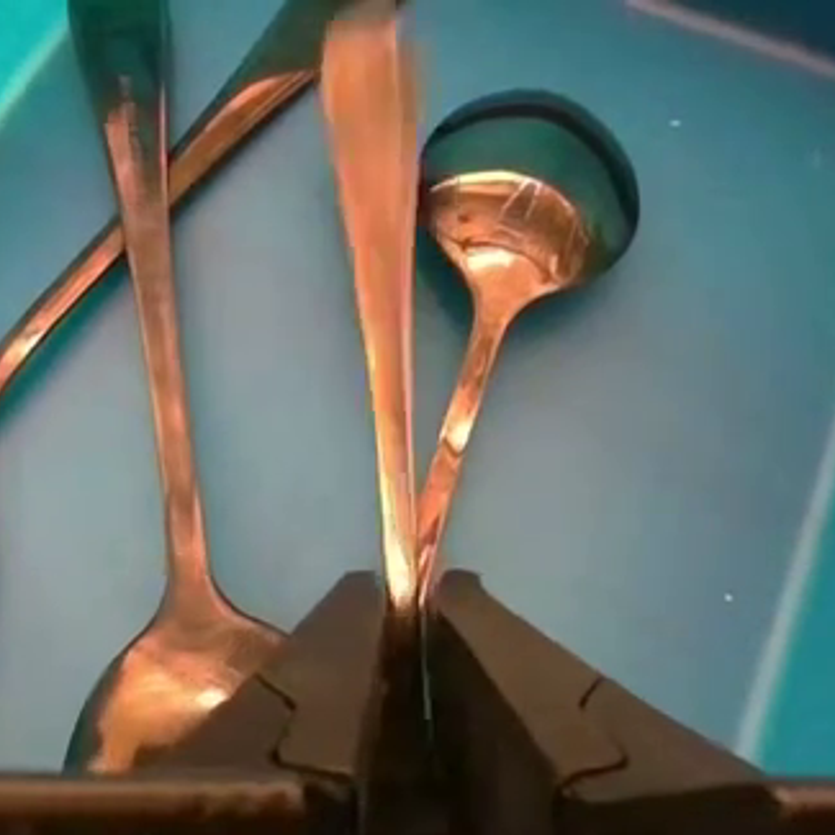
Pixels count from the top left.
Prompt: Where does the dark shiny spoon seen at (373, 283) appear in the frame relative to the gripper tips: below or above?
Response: above

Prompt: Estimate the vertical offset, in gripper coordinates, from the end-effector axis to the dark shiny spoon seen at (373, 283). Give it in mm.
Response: up 35

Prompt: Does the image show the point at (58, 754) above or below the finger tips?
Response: below

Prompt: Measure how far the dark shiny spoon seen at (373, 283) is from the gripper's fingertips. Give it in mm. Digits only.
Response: 57

